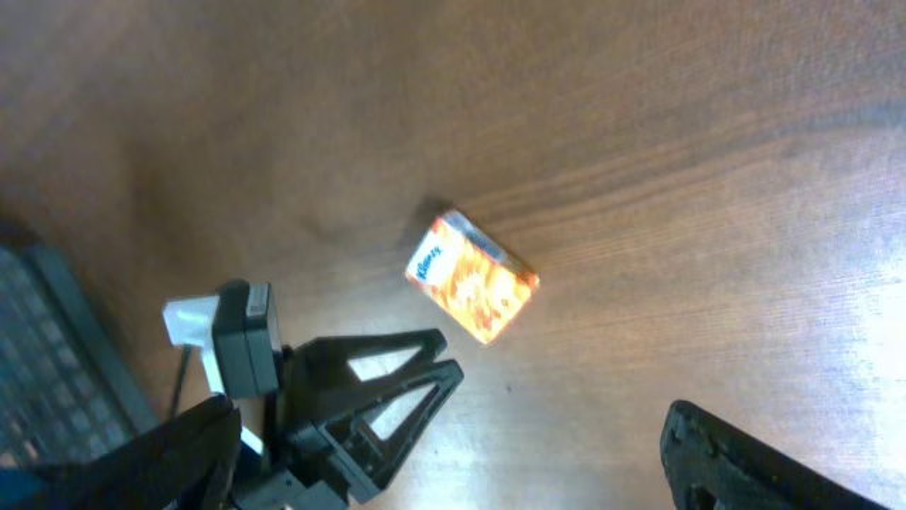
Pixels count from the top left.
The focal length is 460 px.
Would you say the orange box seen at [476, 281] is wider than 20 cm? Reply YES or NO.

NO

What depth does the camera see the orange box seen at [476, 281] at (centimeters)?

roughly 29 cm

